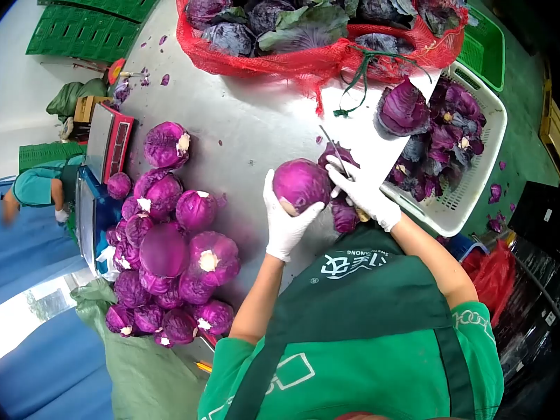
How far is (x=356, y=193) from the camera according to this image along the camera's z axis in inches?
14.05

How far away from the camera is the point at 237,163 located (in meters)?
0.512

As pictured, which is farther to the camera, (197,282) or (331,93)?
(197,282)

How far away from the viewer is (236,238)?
22.24 inches

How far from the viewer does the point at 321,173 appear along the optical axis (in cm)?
38.4

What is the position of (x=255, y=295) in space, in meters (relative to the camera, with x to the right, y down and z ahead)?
(-0.043, 0.153, 0.362)

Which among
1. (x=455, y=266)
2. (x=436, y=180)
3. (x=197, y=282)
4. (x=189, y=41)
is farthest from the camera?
(x=436, y=180)

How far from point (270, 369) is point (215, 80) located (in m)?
0.602

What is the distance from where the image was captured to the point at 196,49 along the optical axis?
0.992 feet

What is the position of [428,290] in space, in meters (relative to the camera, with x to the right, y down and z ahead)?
(0.182, 0.096, 0.202)

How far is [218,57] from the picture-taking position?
1.047ft

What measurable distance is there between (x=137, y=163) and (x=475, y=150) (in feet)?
4.150

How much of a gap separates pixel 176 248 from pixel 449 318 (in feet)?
1.555

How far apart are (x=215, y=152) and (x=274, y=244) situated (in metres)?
0.298

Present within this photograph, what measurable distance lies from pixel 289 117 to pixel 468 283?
47.7cm

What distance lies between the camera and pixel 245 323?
34.8cm

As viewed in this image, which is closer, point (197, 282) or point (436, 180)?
point (197, 282)

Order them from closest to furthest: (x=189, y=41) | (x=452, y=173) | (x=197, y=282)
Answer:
(x=189, y=41), (x=197, y=282), (x=452, y=173)

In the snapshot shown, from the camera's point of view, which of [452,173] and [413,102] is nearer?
[413,102]

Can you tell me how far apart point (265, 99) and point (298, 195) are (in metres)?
0.255

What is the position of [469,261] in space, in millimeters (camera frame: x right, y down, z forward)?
(913, 241, 707)

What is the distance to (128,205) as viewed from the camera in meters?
0.570

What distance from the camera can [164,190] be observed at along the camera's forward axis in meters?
0.484
